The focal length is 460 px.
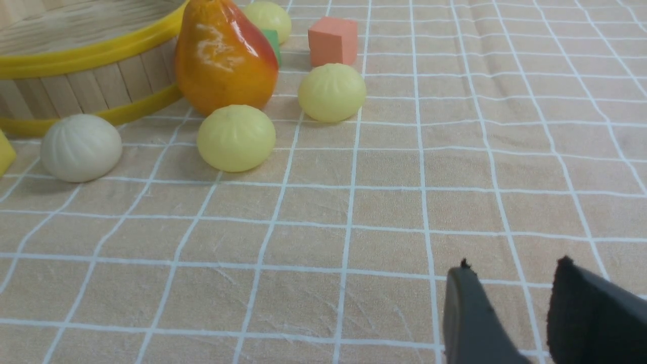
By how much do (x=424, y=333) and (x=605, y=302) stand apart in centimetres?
14.4

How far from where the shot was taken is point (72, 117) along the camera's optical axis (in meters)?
0.327

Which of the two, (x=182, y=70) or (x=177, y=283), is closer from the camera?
(x=177, y=283)

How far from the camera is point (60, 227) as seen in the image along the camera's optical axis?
0.291m

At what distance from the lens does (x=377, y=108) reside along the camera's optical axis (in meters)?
0.367

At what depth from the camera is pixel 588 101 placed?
14.00 inches

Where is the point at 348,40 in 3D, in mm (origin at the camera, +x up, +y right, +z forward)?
(136, 14, 418)

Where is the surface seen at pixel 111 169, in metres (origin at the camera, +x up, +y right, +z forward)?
(0.015, -0.159, 0.332)

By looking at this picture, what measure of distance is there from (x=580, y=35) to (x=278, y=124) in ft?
0.994

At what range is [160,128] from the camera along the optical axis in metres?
0.366

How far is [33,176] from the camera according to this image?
33.2 centimetres

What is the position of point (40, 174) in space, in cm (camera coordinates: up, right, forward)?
(1.2, -21.2, 33.3)

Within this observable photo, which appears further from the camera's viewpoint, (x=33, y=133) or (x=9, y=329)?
(x=33, y=133)

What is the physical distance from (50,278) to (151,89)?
0.176 meters

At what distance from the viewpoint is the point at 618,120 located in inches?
13.36

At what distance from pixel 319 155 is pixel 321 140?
1.7cm

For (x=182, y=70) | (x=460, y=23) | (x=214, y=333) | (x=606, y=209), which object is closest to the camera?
(x=214, y=333)

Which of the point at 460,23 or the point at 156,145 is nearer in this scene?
the point at 156,145

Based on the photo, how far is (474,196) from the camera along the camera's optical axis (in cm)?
29.1

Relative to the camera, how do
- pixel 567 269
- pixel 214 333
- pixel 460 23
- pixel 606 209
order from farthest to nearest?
pixel 460 23 → pixel 606 209 → pixel 214 333 → pixel 567 269

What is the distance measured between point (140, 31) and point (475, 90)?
10.55 inches

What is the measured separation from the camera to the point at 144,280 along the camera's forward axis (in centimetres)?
25.8

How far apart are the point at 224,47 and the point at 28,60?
0.140m
